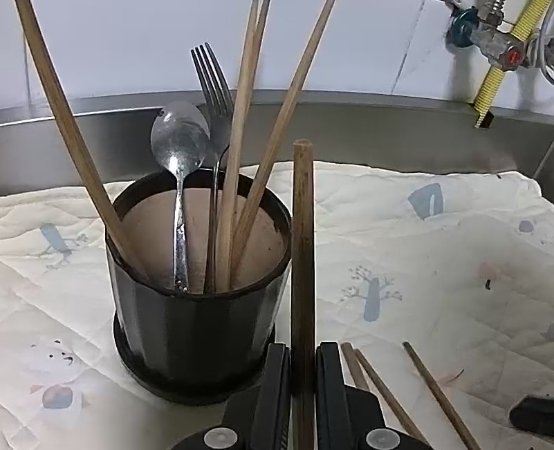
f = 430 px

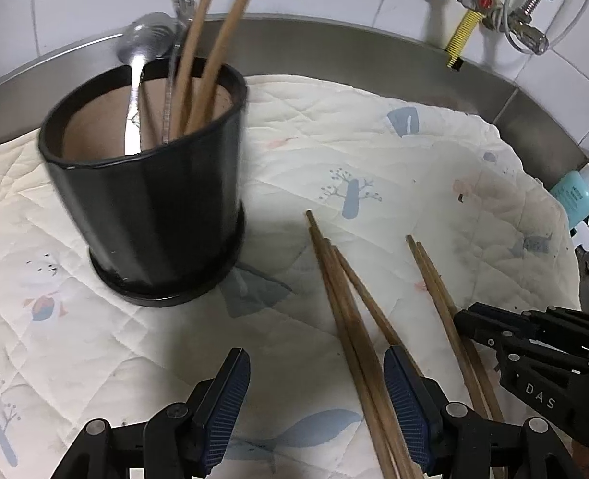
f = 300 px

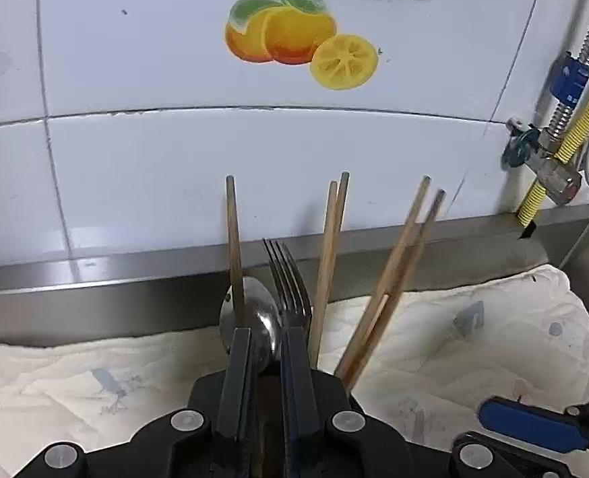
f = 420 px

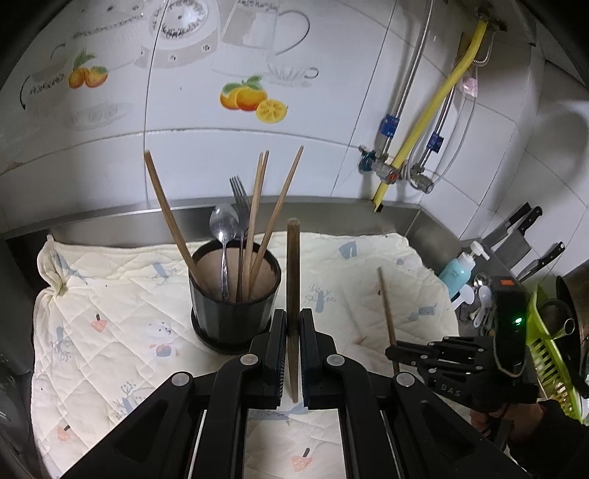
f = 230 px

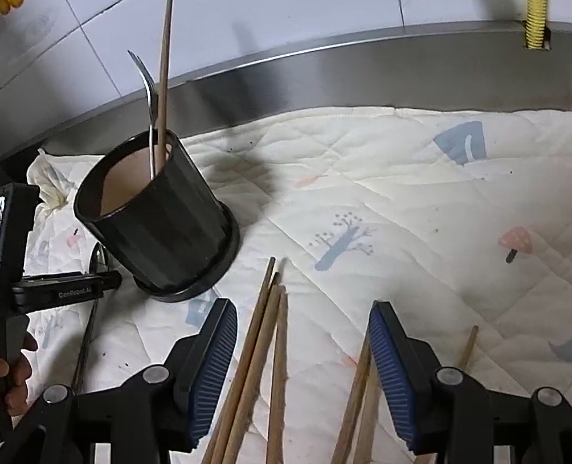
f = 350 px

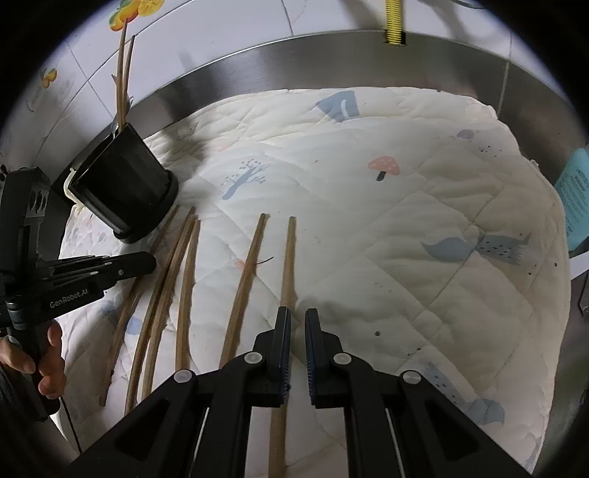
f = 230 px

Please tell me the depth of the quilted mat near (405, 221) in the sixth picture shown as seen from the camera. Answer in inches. 6.0 inches
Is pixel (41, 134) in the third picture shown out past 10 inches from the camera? nope
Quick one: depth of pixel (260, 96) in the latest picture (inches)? 9.1 inches
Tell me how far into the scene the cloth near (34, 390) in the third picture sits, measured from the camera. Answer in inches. 11.2 inches
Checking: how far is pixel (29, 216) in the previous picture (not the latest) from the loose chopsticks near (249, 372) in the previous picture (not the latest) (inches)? 8.3 inches
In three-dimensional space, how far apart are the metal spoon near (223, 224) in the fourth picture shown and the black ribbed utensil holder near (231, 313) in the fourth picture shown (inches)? 4.7 inches
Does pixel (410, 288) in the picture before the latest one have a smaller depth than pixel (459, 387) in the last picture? nope
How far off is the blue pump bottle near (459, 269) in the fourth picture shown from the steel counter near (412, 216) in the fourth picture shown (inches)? 8.1 inches
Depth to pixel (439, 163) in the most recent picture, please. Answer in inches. 6.5 inches
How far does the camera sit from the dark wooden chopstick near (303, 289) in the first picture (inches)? 5.2 inches
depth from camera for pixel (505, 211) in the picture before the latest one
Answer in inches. 9.3 inches
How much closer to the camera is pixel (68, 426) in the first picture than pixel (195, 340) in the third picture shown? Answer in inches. 3.8 inches
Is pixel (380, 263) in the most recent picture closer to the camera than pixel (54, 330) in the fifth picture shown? yep
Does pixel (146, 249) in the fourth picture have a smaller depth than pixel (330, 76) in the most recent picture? nope
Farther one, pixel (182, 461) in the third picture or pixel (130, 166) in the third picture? pixel (130, 166) in the third picture
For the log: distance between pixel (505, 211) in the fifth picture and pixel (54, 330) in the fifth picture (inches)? 18.2 inches
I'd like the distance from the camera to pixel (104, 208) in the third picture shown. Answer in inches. 9.9 inches
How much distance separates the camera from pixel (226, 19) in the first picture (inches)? 11.9 inches
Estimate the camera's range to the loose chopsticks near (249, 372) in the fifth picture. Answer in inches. 9.1 inches
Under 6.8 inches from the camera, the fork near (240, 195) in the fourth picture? nope
